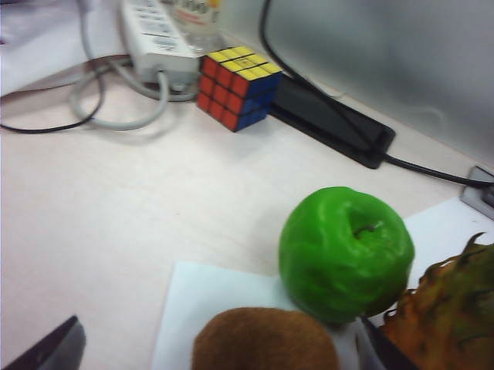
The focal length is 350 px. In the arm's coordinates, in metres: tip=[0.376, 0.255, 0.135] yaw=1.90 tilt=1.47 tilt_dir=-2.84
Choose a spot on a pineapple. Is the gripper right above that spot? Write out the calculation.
Pineapple: at (440, 325)
Spot straight below the gripper: below the image
Gap right in the image ≈ 0.098 m
Gap up in the image ≈ 0.029 m
Image right, in the arm's axes = (cos(yaw), sin(yaw)) = (cos(1.90), sin(1.90)) = (-0.323, 0.946)
Image up, in the arm's axes = (-sin(yaw), cos(yaw)) = (-0.946, -0.323)
Move = gap right × image right + gap up × image up = 0.098 × (-0.323, 0.946) + 0.029 × (-0.946, -0.323) = (-0.059, 0.083) m
Target = tip + move = (0.376, 0.255) + (-0.059, 0.083) = (0.317, 0.338) m
Distance to move = √((-0.059)² + 0.083²) = 0.102 m
Lined up (within 0.02 m)? 0.102 ≥ 0.02, so no
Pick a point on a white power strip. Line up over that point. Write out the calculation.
White power strip: at (157, 45)
Spot straight below the gripper: below the image
Gap right in the image ≈ -0.083 m
Gap up in the image ≈ 0.304 m
Image right, in the arm's axes = (cos(yaw), sin(yaw)) = (cos(1.90), sin(1.90)) = (-0.323, 0.946)
Image up, in the arm's axes = (-sin(yaw), cos(yaw)) = (-0.946, -0.323)
Move = gap right × image right + gap up × image up = -0.083 × (-0.323, 0.946) + 0.304 × (-0.946, -0.323) = (-0.261, -0.177) m
Target = tip + move = (0.376, 0.255) + (-0.261, -0.177) = (0.115, 0.078) m
Distance to move = √((-0.261)² + (-0.177)²) = 0.315 m
Lined up before moving (within 0.02 m)? 0.315 ≥ 0.02, so no
